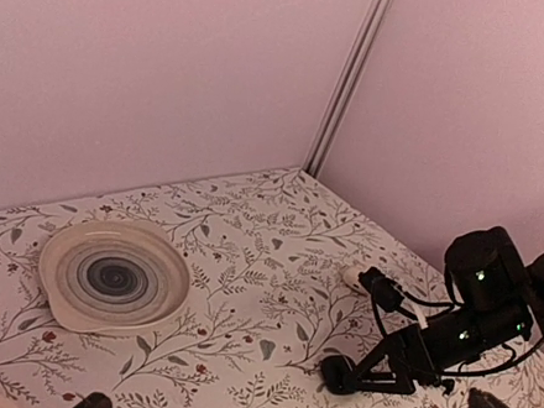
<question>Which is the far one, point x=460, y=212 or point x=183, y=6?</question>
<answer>Point x=460, y=212.</answer>
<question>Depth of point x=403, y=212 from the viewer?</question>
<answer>~0.864 m.</answer>
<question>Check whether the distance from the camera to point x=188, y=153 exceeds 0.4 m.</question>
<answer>Yes.</answer>
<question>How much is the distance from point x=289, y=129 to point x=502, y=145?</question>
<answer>~0.432 m.</answer>
